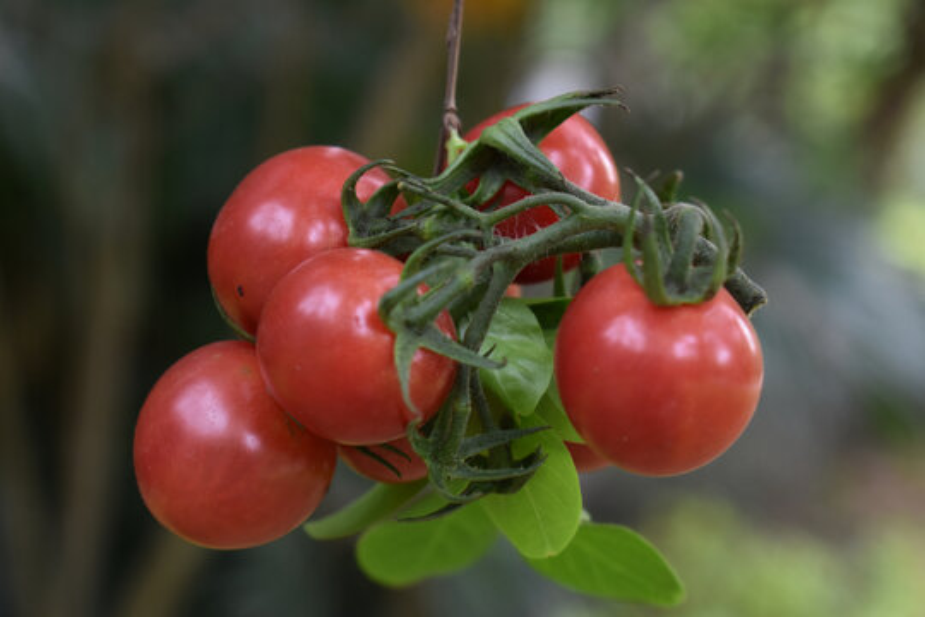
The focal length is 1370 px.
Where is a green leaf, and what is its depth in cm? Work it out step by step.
Pixel: (614, 566)
Endpoints: (528, 559), (682, 585)
Span in pixels = √((682 − 528)² + (585 − 559)²) = 156 px
Physical span ≈ 2.6 cm
Depth = focal length × physical span / span in pixels = 1370 × 2.6 / 156 = 22.8 cm
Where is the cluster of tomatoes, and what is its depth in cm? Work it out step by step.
Pixel: (345, 371)
Endpoints: (155, 386), (751, 329)
Span in pixels = √((751 − 155)² + (386 − 329)²) = 599 px
Physical span ≈ 8.1 cm
Depth = focal length × physical span / span in pixels = 1370 × 8.1 / 599 = 18.5 cm
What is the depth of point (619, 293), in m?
0.181
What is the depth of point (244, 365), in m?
0.200
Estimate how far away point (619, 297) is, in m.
0.180
